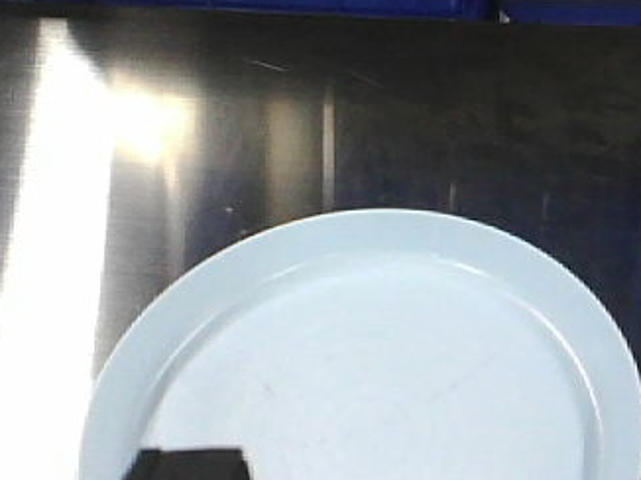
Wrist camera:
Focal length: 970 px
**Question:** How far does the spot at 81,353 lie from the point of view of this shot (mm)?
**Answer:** 379 millimetres.

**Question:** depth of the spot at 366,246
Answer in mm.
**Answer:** 386 millimetres.

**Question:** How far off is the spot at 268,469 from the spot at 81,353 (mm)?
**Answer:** 93 millimetres.

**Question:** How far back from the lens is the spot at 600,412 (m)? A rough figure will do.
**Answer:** 0.32 metres.

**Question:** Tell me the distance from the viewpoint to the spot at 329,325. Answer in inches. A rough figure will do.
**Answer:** 15 inches.

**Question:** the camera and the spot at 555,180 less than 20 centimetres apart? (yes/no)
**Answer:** No.

